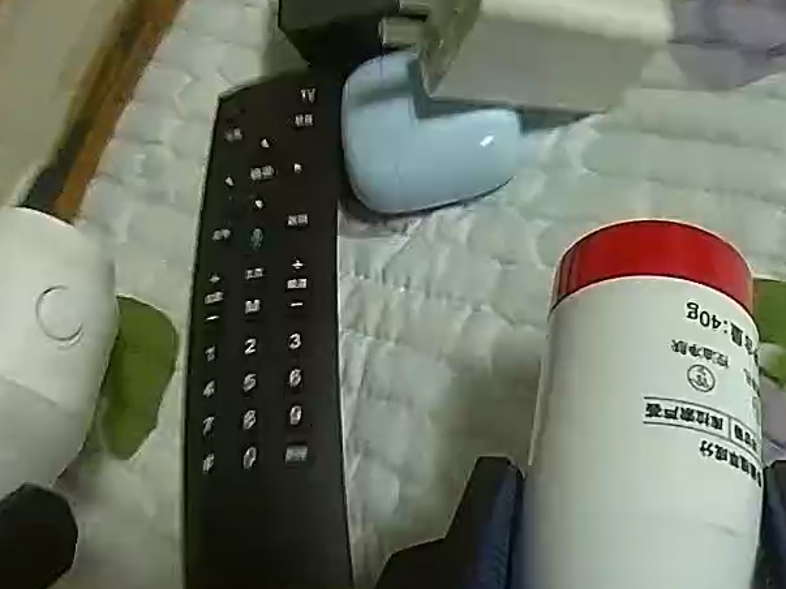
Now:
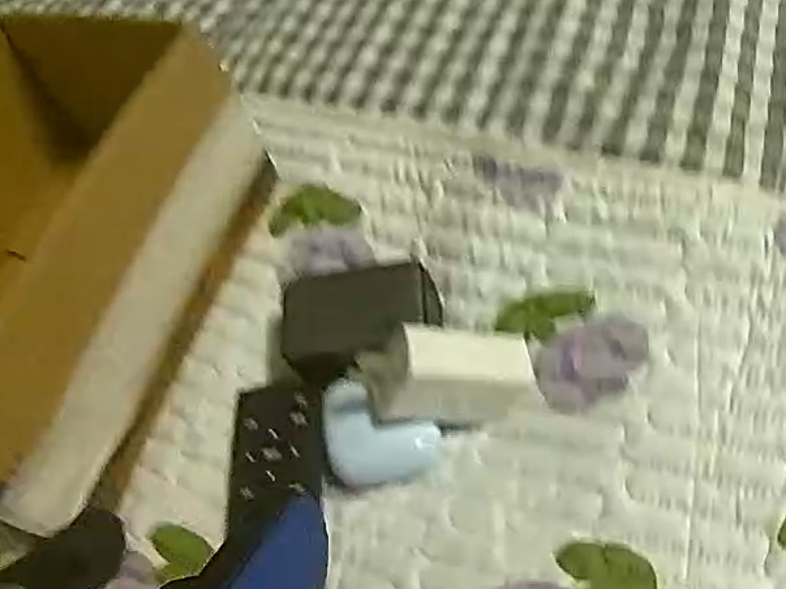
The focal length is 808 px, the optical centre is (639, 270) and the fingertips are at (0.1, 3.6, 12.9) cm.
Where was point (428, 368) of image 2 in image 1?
[508, 0]
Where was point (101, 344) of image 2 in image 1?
[8, 23]
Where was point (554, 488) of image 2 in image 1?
[708, 201]
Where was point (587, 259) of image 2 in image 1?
out of view
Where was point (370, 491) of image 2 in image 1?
[413, 222]
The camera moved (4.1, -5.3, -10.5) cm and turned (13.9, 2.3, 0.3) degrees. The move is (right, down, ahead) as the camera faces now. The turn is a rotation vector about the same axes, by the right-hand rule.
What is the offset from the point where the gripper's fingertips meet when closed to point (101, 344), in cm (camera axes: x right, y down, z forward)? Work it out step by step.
Match in image 1: (8, 23)
Lens distortion: too large to triangulate
Depth ≈ 26.7 cm
Right of the camera ≈ -21.3 cm
Down from the camera ≈ 2.9 cm
Offset = (right, down, depth) - fingertips = (-21.3, 2.9, 26.7) - (0.1, 3.6, 12.9) = (-21.4, -0.7, 13.8) cm
Between the fingers? no
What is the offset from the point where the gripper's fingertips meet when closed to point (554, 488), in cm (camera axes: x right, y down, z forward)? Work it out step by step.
Match in image 1: (708, 201)
Lens distortion: small
Without the rotation = (708, 201) rotated by (-13.9, -2.3, -0.3) degrees = (676, 398)
Disparity in x = 676 - 554 = 122 px
Pixels from centre = 676 - 639 = 37 px
Depth = (focal length * move right - pixels from centre * move ahead) / disparity = (808 * 4.1 - 37 * (-10.5)) / 122 = (3312.8 - (-388.5)) / 122 = 3701.3 / 122 = 30.3 cm
Right of the camera ≈ -3.3 cm
Down from the camera ≈ 8.4 cm
Offset = (right, down, depth) - fingertips = (-3.3, 8.4, 30.3) - (0.1, 3.6, 12.9) = (-3.4, 4.8, 17.4) cm
Between the fingers? no
